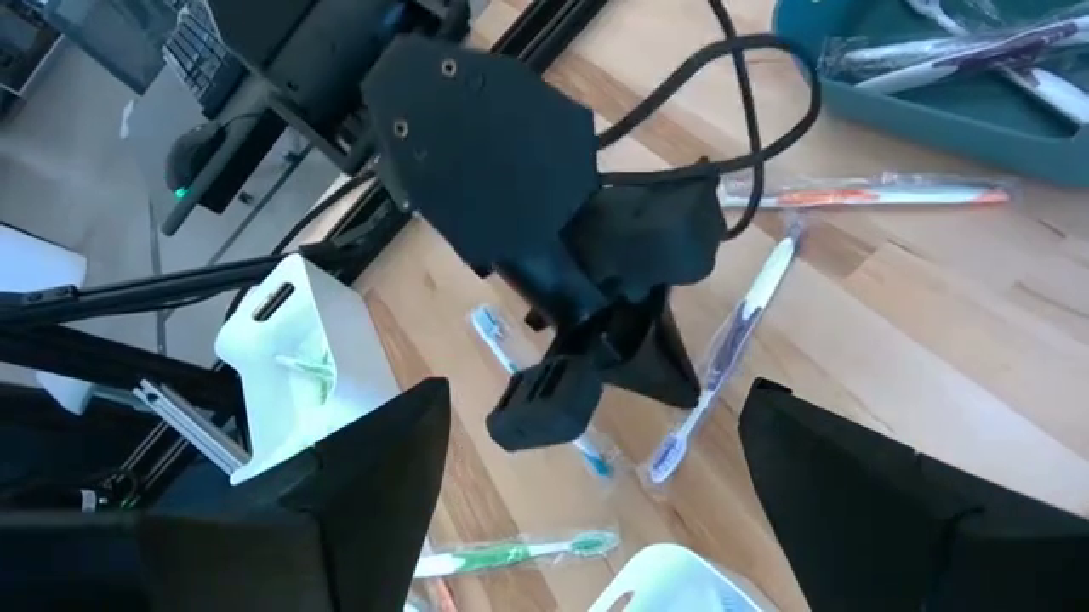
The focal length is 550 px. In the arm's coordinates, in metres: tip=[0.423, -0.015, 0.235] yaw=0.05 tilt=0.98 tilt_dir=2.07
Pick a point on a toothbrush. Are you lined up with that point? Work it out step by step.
Toothbrush: at (735, 332)
Where the gripper would land if it went straight down: (817, 528)
Gap right in the picture ≈ -0.024 m
Gap up in the picture ≈ 0.119 m
Picture right, in the arm's axes = (cos(yaw), sin(yaw)) = (cos(0.05), sin(0.05)) = (0.999, 0.050)
Picture up, in the arm's axes = (-sin(yaw), cos(yaw)) = (-0.050, 0.999)
Move = gap right × picture right + gap up × picture up = -0.024 × (0.999, 0.050) + 0.119 × (-0.050, 0.999) = (-0.030, 0.118) m
New position = tip + move = (0.423, -0.015) + (-0.030, 0.118) = (0.393, 0.103) m
Length of the move = √((-0.030)² + 0.118²) = 0.122 m
Lined up (within 0.02 m)? 0.122 ≥ 0.02, so no
